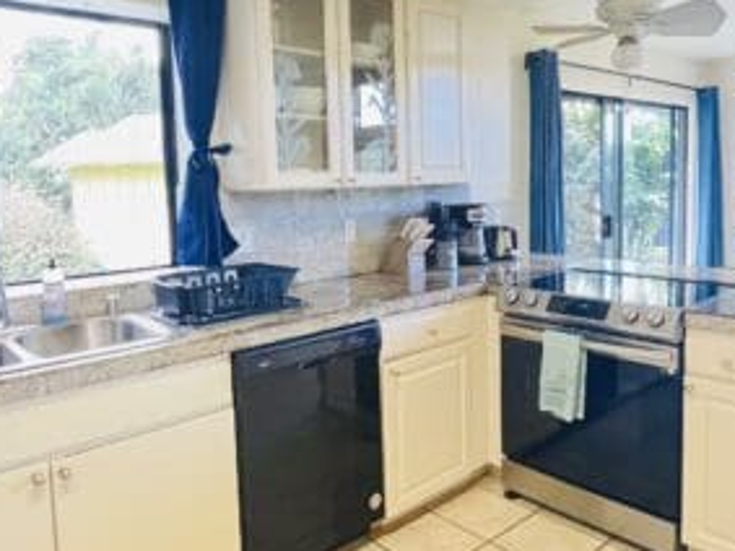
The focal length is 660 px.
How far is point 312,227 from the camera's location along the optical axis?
2869 mm

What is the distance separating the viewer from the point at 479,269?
299cm

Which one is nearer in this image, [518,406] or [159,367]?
[159,367]

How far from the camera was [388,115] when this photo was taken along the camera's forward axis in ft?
9.31

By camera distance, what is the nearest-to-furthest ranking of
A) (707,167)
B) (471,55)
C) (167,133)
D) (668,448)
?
(668,448) < (167,133) < (471,55) < (707,167)

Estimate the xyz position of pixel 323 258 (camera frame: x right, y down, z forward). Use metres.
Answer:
(-0.19, -0.09, 2.91)

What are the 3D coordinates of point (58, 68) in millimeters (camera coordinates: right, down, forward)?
(-1112, -756, 2366)

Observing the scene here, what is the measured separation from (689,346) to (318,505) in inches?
51.9

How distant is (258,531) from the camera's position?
2100 mm

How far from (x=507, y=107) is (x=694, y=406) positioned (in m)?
1.89

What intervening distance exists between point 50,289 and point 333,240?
1.18m

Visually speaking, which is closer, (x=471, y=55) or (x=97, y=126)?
(x=97, y=126)

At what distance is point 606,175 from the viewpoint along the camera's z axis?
482 cm

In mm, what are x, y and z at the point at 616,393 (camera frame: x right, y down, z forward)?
(868, 399, 2287)

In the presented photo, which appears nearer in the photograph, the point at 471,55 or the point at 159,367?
the point at 159,367

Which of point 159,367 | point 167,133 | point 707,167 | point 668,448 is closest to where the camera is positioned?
point 159,367

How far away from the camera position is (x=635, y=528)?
2.35 m

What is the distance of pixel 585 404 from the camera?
2388 mm

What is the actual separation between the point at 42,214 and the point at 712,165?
5.48 metres

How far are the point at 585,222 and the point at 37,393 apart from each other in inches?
154

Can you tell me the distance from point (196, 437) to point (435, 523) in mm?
1122

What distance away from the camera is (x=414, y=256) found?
2.85 m

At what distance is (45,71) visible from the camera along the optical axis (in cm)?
234
